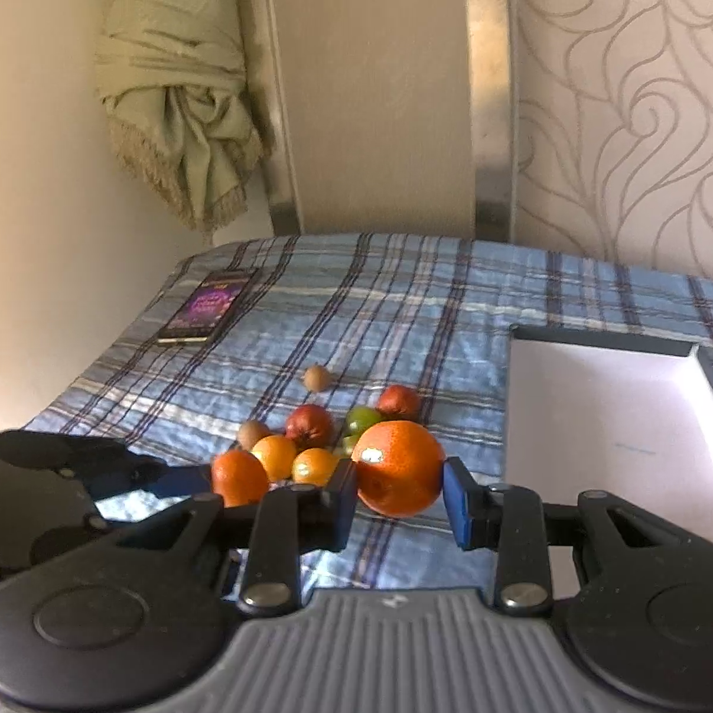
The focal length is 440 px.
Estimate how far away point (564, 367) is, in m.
0.352
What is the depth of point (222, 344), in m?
0.438
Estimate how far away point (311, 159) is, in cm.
63.2
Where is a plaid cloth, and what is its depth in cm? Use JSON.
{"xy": [414, 311], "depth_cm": 46.0}
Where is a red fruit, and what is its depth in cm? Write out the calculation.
Location: (309, 426)
Edges: (285, 430), (332, 422)
Apparent span = sqrt((332 - 285)^2 + (430 - 422)^2) = 48 px
True span ≈ 3.4 cm
Depth = focal length * true span / apparent span = 440 * 3.4 / 48 = 31.2 cm
